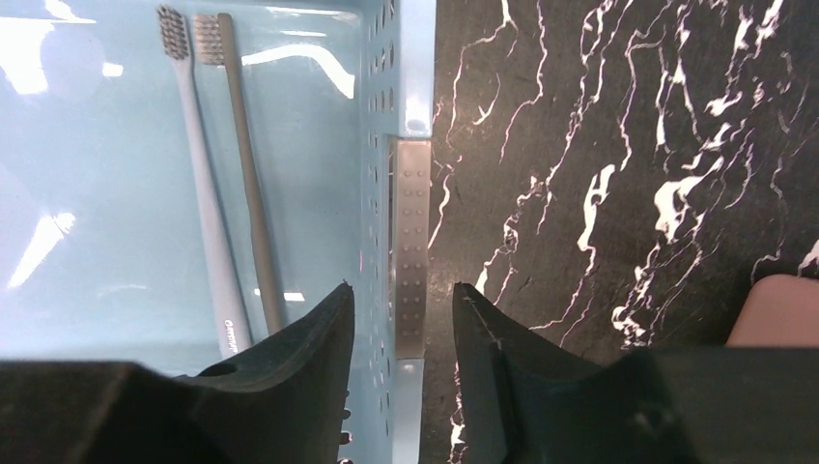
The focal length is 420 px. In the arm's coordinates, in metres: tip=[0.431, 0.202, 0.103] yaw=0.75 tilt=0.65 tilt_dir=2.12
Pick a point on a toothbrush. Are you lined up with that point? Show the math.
Toothbrush: at (229, 308)
Spot straight below the gripper: (404, 289)
Gap right in the picture ≈ -0.082 m
Gap up in the picture ≈ -0.035 m
Picture right, in the arm's axes = (cos(yaw), sin(yaw)) = (cos(0.75), sin(0.75)) = (0.732, 0.682)
Picture up, in the arm's axes = (-sin(yaw), cos(yaw)) = (-0.682, 0.732)
Move = gap right · picture right + gap up · picture up = -0.082 · (0.732, 0.682) + (-0.035) · (-0.682, 0.732) = (-0.036, -0.082) m
Goal = tip + move = (0.431, 0.202) + (-0.036, -0.082) = (0.395, 0.120) m
Length of the move = √((-0.036)² + (-0.082)²) = 0.090 m
Lined up (within 0.02 m)? 0.090 ≥ 0.02, so no
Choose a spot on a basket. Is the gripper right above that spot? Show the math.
Basket: at (106, 295)
Spot straight below the gripper: (404, 289)
Gap right in the picture ≈ -0.140 m
Gap up in the picture ≈ -0.024 m
Picture right, in the arm's axes = (cos(yaw), sin(yaw)) = (cos(0.75), sin(0.75)) = (0.732, 0.682)
Picture up, in the arm's axes = (-sin(yaw), cos(yaw)) = (-0.682, 0.732)
Move = gap right · picture right + gap up · picture up = -0.140 · (0.732, 0.682) + (-0.024) · (-0.682, 0.732) = (-0.086, -0.113) m
Goal = tip + move = (0.431, 0.202) + (-0.086, -0.113) = (0.345, 0.089) m
Length of the move = √((-0.086)² + (-0.113)²) = 0.142 m
Lined up (within 0.02 m)? 0.142 ≥ 0.02, so no
